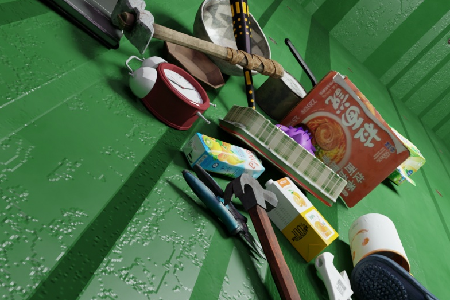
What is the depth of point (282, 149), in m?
0.809
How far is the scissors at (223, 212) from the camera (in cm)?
64.4
